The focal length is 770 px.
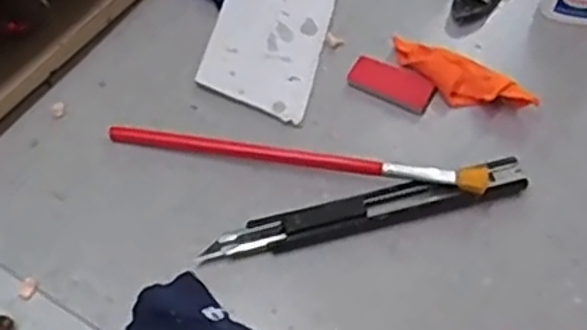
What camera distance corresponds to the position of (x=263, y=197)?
1.103 feet

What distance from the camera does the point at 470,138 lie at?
360mm

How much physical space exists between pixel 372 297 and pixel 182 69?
0.15m

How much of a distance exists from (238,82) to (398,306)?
133 millimetres

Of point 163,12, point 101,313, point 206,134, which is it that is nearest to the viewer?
point 101,313

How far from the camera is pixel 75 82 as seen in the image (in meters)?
0.37

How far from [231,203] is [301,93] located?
0.226 ft

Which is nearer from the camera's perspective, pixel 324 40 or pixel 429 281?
pixel 429 281

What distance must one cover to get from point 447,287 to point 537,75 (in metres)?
0.13

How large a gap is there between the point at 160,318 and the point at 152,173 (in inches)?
2.90

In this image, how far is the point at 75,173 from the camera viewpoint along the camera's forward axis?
340 mm

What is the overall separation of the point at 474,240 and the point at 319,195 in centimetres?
6.9

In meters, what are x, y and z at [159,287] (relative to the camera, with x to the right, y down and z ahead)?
(-0.053, 0.048, 0.304)

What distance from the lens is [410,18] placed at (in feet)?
1.34

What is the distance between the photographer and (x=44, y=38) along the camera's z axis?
14.30 inches

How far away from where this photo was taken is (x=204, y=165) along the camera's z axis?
342mm

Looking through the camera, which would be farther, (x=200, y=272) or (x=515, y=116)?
(x=515, y=116)

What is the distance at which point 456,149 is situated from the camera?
0.36 m

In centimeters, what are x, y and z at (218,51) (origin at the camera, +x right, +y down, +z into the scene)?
(-3.7, -5.6, 38.0)

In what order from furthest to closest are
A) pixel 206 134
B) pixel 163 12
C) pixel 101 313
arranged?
pixel 163 12
pixel 206 134
pixel 101 313

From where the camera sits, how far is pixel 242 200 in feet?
1.10

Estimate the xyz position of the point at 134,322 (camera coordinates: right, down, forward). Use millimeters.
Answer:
(-61, 60, 297)
